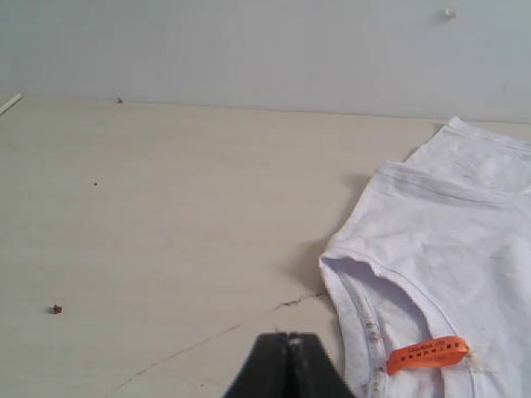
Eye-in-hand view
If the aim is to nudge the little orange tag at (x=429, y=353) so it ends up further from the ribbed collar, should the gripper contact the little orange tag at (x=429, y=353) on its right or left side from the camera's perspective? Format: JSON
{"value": "left"}
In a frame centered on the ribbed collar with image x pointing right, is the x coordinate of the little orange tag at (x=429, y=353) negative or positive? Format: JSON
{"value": "positive"}
